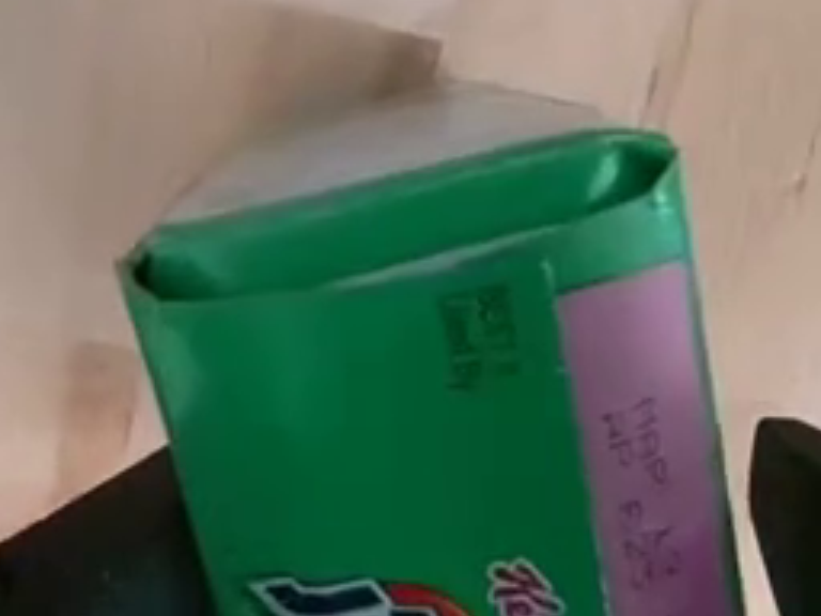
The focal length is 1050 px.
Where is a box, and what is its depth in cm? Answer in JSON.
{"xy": [424, 505], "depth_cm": 7.7}
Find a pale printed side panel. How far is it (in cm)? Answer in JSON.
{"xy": [713, 543], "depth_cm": 8.2}
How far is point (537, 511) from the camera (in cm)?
7.7
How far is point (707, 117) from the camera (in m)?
0.197
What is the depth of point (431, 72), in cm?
19.3
